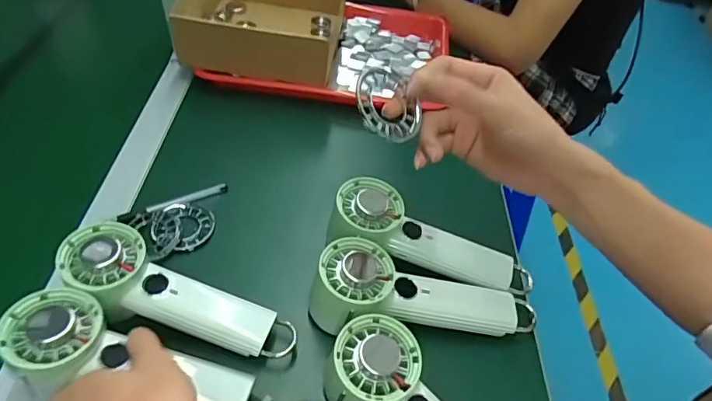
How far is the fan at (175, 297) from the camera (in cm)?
39.9
